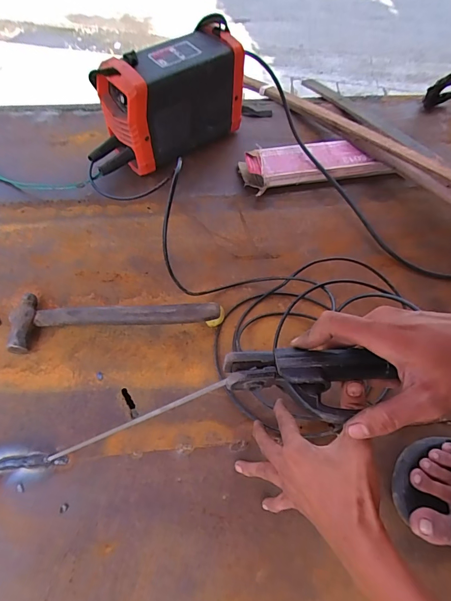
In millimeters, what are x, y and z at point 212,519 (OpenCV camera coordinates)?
(-14, 246, 400)

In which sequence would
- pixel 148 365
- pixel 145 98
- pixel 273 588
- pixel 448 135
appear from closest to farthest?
pixel 273 588 < pixel 148 365 < pixel 145 98 < pixel 448 135

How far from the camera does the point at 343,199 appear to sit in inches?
25.69

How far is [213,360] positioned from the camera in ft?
1.624

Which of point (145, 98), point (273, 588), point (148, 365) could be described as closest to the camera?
point (273, 588)

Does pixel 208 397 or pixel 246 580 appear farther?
pixel 208 397

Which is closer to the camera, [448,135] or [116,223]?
[116,223]

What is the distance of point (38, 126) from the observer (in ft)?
2.445

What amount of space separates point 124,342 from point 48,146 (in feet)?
1.568

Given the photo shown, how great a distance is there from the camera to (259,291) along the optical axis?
1.829ft

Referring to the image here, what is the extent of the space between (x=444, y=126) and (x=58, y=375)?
914 mm

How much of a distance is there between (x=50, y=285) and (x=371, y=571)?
0.521 metres

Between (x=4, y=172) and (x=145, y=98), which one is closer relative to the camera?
(x=145, y=98)

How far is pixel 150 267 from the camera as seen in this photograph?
571 millimetres

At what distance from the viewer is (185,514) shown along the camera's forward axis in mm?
401

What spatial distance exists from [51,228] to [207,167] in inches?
11.93

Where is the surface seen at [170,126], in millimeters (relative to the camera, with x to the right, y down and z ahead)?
(-100, -316, 648)

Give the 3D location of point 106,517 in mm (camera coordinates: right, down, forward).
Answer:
(-132, 241, 395)

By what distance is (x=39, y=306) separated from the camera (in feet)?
1.745

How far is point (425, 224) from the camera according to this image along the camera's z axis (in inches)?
24.83

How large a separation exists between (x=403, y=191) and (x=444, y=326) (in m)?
0.507

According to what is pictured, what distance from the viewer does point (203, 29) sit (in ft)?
2.012
